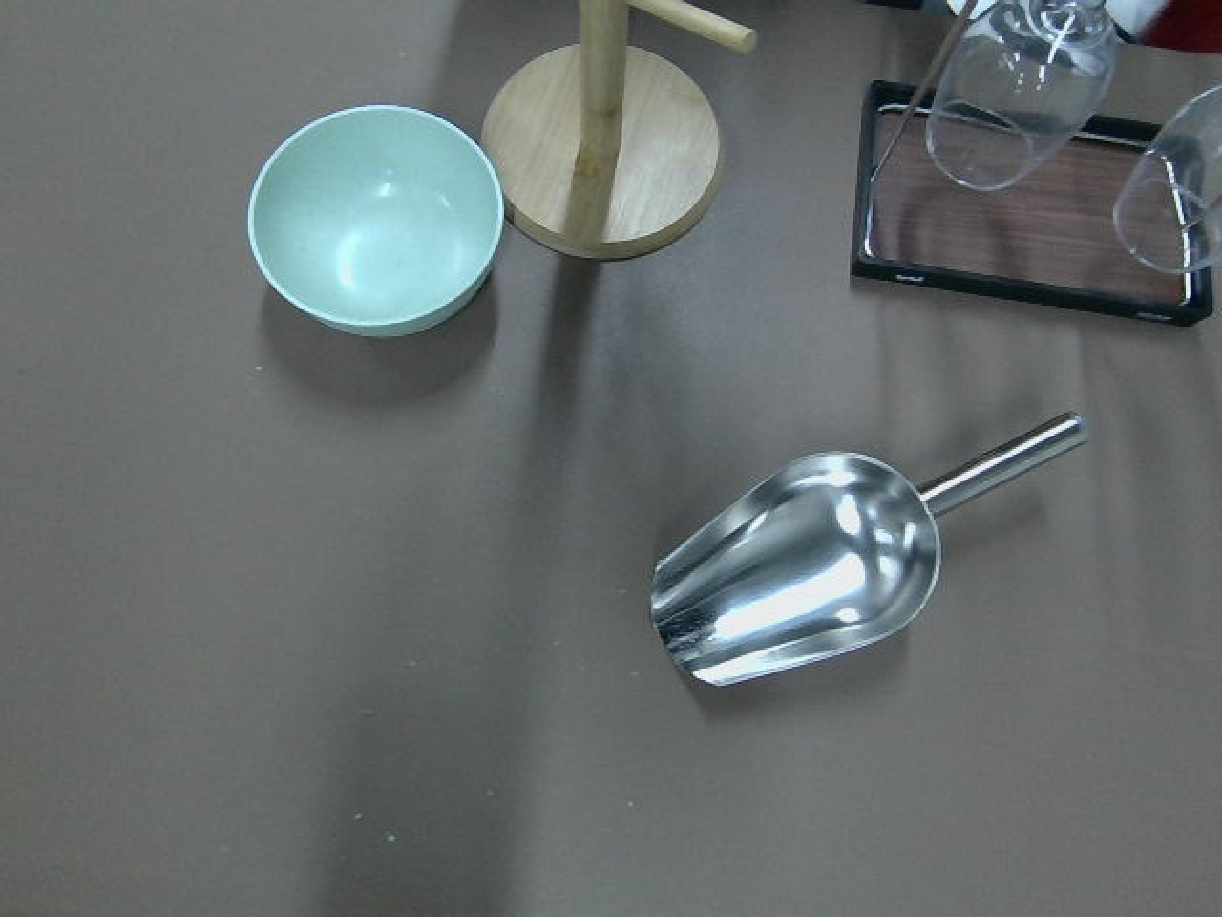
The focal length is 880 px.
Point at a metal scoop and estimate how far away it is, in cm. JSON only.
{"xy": [821, 562], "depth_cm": 45.3}
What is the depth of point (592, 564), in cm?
47.3
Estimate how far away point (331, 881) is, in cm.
42.2
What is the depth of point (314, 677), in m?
0.45
